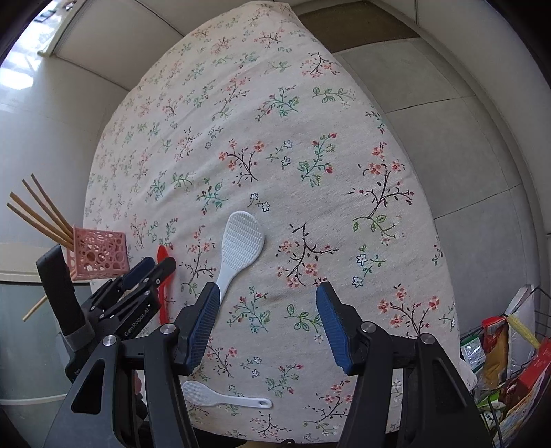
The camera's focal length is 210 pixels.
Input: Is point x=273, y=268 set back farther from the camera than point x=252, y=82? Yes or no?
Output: no
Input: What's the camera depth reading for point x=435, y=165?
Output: 37.5cm
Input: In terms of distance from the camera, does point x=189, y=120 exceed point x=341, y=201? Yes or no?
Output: yes
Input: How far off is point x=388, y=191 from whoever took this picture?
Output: 15.0cm
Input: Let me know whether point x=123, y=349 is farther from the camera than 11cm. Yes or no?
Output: no
